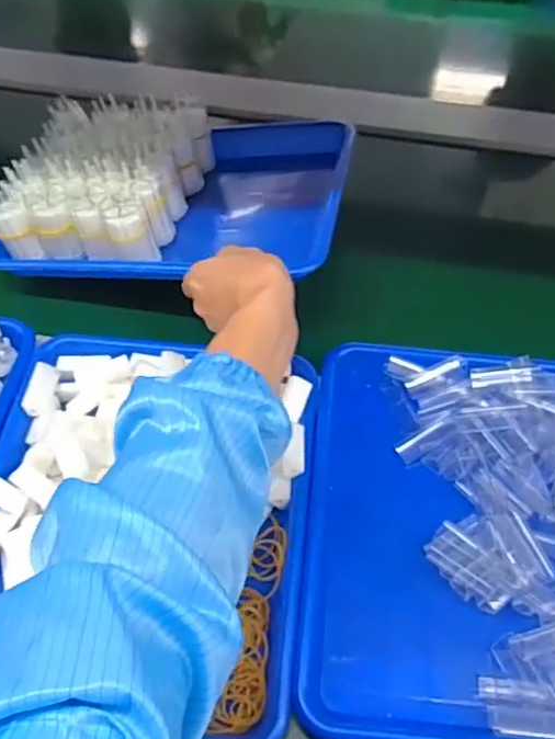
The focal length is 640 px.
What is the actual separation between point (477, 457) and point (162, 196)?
375 mm

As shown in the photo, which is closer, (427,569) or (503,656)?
(503,656)

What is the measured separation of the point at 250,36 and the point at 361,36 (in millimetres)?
218

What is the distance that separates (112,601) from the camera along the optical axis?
10.28 inches

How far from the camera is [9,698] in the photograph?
0.22 meters

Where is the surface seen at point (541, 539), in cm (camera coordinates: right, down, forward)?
(20.2, 13.2, 47.1)

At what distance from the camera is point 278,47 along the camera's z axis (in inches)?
52.63

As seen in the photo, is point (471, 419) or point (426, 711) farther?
point (471, 419)

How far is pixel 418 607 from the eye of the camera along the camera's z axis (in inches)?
17.95

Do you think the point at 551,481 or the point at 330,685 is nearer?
the point at 330,685

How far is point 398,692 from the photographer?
411mm

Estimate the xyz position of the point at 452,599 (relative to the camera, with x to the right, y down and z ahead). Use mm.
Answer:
(132, 174, 459)

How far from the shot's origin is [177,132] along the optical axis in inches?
27.21

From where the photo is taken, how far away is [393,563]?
473mm

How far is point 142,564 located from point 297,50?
4.096ft

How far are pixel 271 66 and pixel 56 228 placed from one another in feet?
2.88

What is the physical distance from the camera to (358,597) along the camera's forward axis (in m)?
0.46

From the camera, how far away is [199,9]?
4.801 feet

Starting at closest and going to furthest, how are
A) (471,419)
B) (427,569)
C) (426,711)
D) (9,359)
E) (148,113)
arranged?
(426,711), (427,569), (471,419), (9,359), (148,113)

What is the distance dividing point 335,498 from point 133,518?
0.765 ft

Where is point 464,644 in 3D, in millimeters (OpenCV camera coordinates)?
(136, 200, 435)

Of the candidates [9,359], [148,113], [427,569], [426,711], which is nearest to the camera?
[426,711]

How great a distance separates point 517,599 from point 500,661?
0.151 ft
